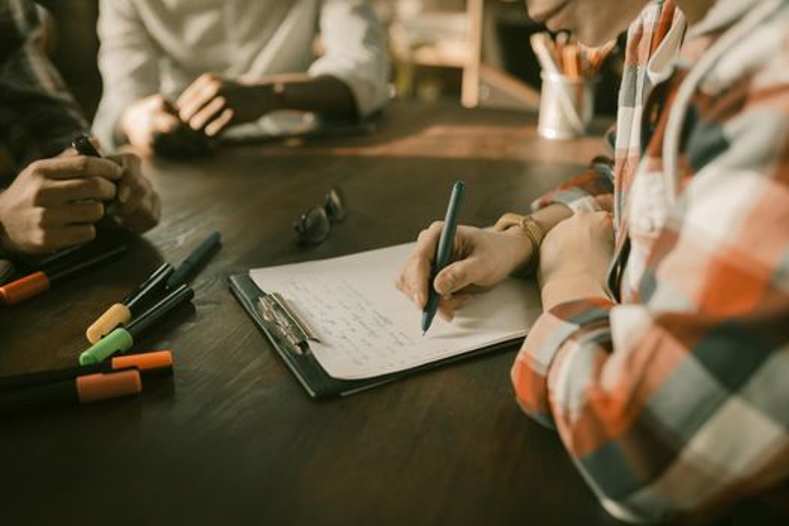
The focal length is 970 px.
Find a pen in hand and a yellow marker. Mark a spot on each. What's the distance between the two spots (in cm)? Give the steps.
Pen in hand: pixel (442, 253), depth: about 88.8 cm
Yellow marker: pixel (129, 305), depth: about 91.1 cm
Difference in the image plane: about 29.8 cm
Depth difference = 91.1 - 88.8 = 2.3 cm
Total distance = sqrt(difference in the image plane^2 + depth difference^2) = sqrt(29.8^2 + 2.3^2) = 29.9 cm
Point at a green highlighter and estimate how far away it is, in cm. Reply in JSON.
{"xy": [134, 328], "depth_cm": 86.5}
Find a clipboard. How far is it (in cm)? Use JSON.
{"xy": [310, 364], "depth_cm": 81.9}
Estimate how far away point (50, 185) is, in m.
1.001
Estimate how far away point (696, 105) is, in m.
0.680
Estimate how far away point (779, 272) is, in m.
0.616
